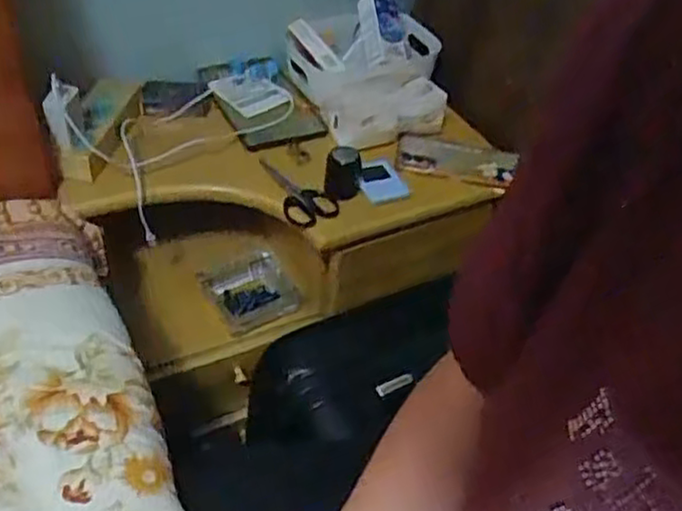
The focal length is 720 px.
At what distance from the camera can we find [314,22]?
1055mm

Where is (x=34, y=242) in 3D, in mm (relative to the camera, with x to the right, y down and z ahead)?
(-306, -13, 711)

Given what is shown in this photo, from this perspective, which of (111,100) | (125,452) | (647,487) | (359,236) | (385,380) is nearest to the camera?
(647,487)

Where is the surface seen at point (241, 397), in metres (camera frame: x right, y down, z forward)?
(-0.134, 0.192, 0.962)

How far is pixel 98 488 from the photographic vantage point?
53.3cm

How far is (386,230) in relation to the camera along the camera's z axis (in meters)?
0.858

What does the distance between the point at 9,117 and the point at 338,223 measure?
0.379 meters

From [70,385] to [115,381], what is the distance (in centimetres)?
3.6

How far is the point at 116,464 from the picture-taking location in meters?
0.551

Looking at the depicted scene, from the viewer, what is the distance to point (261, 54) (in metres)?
1.056

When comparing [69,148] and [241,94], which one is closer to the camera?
[69,148]

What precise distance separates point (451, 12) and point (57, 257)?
2.123ft

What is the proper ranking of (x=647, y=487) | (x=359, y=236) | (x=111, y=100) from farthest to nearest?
(x=111, y=100) → (x=359, y=236) → (x=647, y=487)

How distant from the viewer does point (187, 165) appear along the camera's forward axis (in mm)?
864

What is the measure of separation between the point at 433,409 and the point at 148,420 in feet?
0.908

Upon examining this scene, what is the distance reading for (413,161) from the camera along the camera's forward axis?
3.027ft

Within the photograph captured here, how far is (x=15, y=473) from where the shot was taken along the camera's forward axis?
1.761 ft

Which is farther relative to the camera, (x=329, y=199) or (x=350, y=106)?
(x=350, y=106)

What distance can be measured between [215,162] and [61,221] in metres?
0.198

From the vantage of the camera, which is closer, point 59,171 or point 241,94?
point 59,171

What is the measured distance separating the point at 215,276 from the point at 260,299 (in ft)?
0.275

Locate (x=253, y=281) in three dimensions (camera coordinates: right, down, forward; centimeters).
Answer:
(-12.0, 3.5, 97.7)

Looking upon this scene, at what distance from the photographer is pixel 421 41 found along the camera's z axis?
3.378 ft
